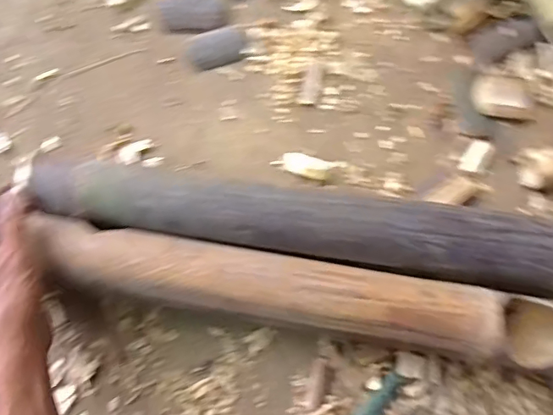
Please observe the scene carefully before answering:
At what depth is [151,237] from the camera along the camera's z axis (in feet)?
1.514

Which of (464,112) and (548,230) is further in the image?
(464,112)

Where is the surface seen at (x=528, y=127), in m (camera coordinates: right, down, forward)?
(0.261, -0.087, 0.564)

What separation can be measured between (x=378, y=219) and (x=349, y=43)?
0.684ft

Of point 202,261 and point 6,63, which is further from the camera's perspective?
point 6,63

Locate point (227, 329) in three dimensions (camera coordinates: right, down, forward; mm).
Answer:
(-50, 116, 518)

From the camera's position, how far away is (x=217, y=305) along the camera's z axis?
45.8 centimetres

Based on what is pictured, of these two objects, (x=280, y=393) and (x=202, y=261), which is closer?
(x=202, y=261)

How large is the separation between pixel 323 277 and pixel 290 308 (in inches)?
1.50

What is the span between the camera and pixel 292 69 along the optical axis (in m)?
0.537

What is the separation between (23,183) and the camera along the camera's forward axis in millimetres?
451

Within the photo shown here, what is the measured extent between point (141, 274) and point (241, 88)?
0.217 m

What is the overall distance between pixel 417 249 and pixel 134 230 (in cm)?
24.8

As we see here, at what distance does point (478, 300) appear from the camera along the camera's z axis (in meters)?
0.463

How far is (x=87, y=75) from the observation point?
519mm

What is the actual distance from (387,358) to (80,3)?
0.481 meters

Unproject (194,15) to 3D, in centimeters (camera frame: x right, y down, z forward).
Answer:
(-8.9, -20.7, 52.9)

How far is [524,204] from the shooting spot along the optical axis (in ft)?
1.822

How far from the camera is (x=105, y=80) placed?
0.521m

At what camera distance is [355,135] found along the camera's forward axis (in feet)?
1.782

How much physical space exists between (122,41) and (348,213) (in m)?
0.297
